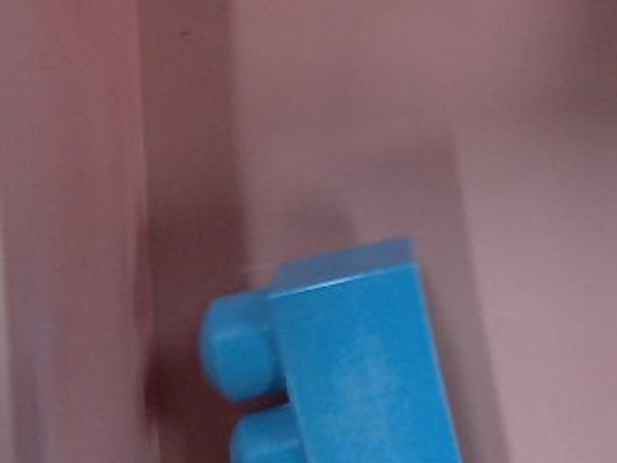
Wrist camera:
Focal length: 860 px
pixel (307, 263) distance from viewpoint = 9.7 inches
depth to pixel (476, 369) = 10.2 inches
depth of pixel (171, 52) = 9.8 inches
